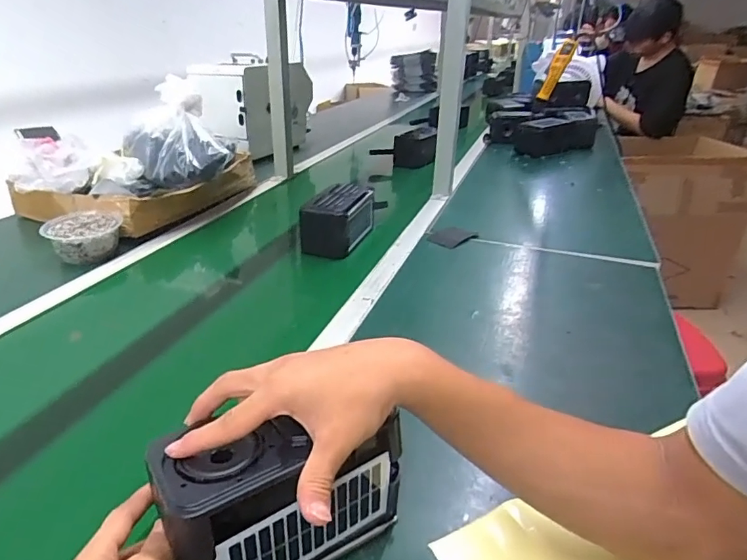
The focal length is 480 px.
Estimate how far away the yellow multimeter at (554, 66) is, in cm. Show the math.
Edge pixels: (573, 38), (538, 99)
True size ≈ 19.9 cm
Size in pixels = √((573 − 538)² + (99 − 38)²) = 70 px
Distance = focal length × true size ÷ size in pixels = 480 × 19.9 ÷ 70 = 136.5 cm
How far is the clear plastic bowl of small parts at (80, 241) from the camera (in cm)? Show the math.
Edge pixels: (38, 232), (119, 232)
True size ≈ 15.2 cm
Size in pixels = 119 − 38 = 81 px
Distance = focal length × true size ÷ size in pixels = 480 × 15.2 ÷ 81 = 90.1 cm
